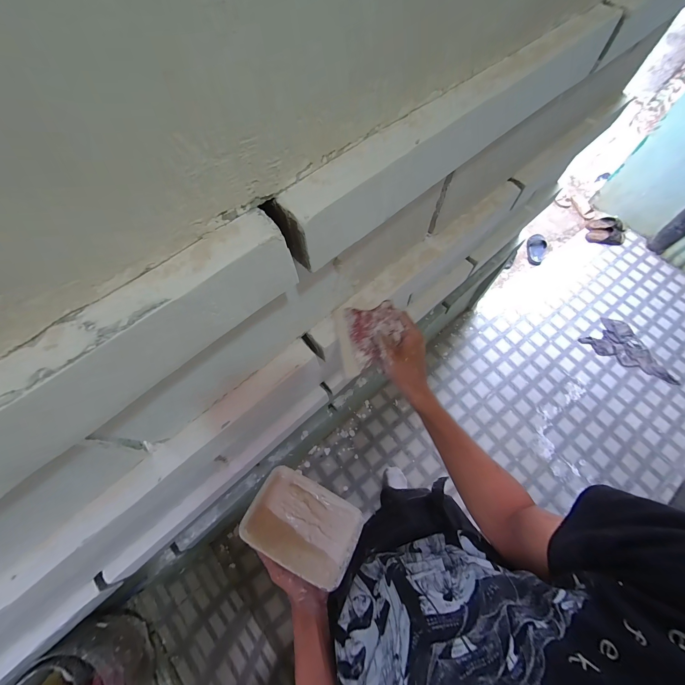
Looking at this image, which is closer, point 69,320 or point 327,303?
point 69,320

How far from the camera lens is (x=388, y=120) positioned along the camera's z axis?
0.985 feet

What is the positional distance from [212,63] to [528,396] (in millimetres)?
1828

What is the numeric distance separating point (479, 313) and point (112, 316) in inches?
73.73

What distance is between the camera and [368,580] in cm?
40.4

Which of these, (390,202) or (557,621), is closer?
(557,621)

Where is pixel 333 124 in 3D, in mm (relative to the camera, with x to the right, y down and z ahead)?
(-8, -196, 262)

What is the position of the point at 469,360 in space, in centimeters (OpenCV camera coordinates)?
(72.9, 10.1, 167.1)

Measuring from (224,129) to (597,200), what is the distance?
2.719 meters

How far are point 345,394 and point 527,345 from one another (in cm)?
127.6

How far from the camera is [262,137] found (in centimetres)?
22.3

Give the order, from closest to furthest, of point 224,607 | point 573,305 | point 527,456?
point 224,607 < point 527,456 < point 573,305

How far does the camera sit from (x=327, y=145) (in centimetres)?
27.1

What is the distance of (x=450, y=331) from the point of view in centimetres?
172.7

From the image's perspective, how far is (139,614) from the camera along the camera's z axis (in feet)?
2.510

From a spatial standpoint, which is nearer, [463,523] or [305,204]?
[305,204]

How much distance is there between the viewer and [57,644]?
1.948ft

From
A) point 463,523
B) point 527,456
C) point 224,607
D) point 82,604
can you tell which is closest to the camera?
point 463,523

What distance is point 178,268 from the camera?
23.5 centimetres

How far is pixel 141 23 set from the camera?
0.474ft

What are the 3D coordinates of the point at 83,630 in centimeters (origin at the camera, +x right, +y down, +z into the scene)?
(-57.0, 63.3, 64.0)

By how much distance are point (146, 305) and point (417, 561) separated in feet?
1.412

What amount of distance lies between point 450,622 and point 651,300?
2.363m
